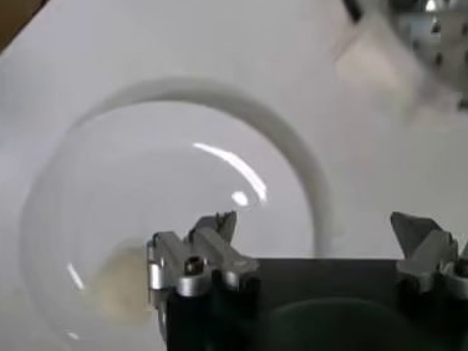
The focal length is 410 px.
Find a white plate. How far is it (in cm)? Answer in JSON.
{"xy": [164, 162], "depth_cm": 45.0}
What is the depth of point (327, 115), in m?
0.473
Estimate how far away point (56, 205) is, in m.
0.439
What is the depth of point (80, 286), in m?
0.456
